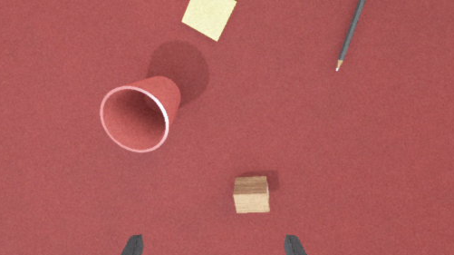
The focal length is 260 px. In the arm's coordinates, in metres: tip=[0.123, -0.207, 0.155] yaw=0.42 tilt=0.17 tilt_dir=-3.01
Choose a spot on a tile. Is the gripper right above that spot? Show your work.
Tile: at (208, 10)
Spot straight below the gripper: (245, 83)
Gap right in the image ≈ -0.046 m
Gap up in the image ≈ 0.088 m
Image right, in the arm's axes = (cos(yaw), sin(yaw)) = (cos(0.42), sin(0.42)) = (0.913, 0.408)
Image up, in the arm's axes = (-sin(yaw), cos(yaw)) = (-0.408, 0.913)
Move = gap right * image right + gap up * image up = -0.046 * (0.913, 0.408) + 0.088 * (-0.408, 0.913) = (-0.078, 0.062) m
New position = tip + move = (0.123, -0.207) + (-0.078, 0.062) = (0.045, -0.145) m
Length of the move = sqrt((-0.078)^2 + 0.062^2) = 0.100 m
Lined up (within 0.02 m)? 0.100 >= 0.02, so no
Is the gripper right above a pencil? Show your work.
Pencil: at (354, 19)
Spot straight below the gripper: (245, 83)
Gap right in the image ≈ 0.114 m
Gap up in the image ≈ 0.078 m
Image right, in the arm's axes = (cos(yaw), sin(yaw)) = (cos(0.42), sin(0.42)) = (0.913, 0.408)
Image up, in the arm's axes = (-sin(yaw), cos(yaw)) = (-0.408, 0.913)
Move = gap right * image right + gap up * image up = 0.114 * (0.913, 0.408) + 0.078 * (-0.408, 0.913) = (0.072, 0.118) m
New position = tip + move = (0.123, -0.207) + (0.072, 0.118) = (0.195, -0.089) m
Length of the move = sqrt(0.072^2 + 0.118^2) = 0.138 m
Lined up (within 0.02 m)? 0.138 >= 0.02, so no
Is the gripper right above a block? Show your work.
Block: at (251, 194)
Spot straight below the gripper: (245, 83)
Gap right in the image ≈ 0.019 m
Gap up in the image ≈ -0.144 m
Image right, in the arm's axes = (cos(yaw), sin(yaw)) = (cos(0.42), sin(0.42)) = (0.913, 0.408)
Image up, in the arm's axes = (-sin(yaw), cos(yaw)) = (-0.408, 0.913)
Move = gap right * image right + gap up * image up = 0.019 * (0.913, 0.408) + (-0.144) * (-0.408, 0.913) = (0.076, -0.124) m
New position = tip + move = (0.123, -0.207) + (0.076, -0.124) = (0.199, -0.331) m
Length of the move = sqrt(0.076^2 + (-0.124)^2) = 0.145 m
Lined up (within 0.02 m)? 0.145 >= 0.02, so no
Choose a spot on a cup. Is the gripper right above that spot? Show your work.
Cup: at (140, 112)
Spot straight below the gripper: (245, 83)
Gap right in the image ≈ -0.136 m
Gap up in the image ≈ -0.040 m
Image right, in the arm's axes = (cos(yaw), sin(yaw)) = (cos(0.42), sin(0.42)) = (0.913, 0.408)
Image up, in the arm's axes = (-sin(yaw), cos(yaw)) = (-0.408, 0.913)
Move = gap right * image right + gap up * image up = -0.136 * (0.913, 0.408) + (-0.040) * (-0.408, 0.913) = (-0.108, -0.092) m
New position = tip + move = (0.123, -0.207) + (-0.108, -0.092) = (0.015, -0.299) m
Length of the move = sqrt((-0.108)^2 + (-0.092)^2) = 0.142 m
Lined up (within 0.02 m)? 0.142 >= 0.02, so no
